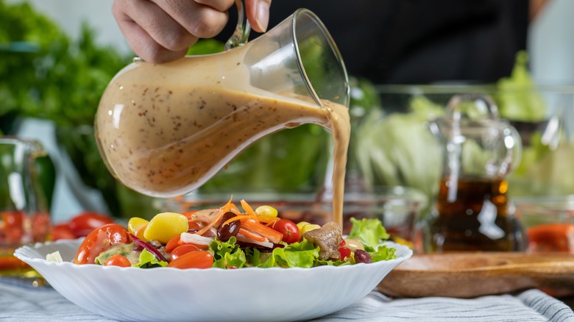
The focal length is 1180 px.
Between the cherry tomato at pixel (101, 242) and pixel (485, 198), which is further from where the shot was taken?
pixel (485, 198)

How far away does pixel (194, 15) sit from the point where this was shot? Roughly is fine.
67cm

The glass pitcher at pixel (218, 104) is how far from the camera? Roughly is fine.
67cm

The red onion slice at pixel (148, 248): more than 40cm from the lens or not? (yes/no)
yes

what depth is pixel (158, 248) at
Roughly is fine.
63cm

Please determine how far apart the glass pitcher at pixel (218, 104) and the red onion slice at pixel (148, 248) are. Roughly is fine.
10cm

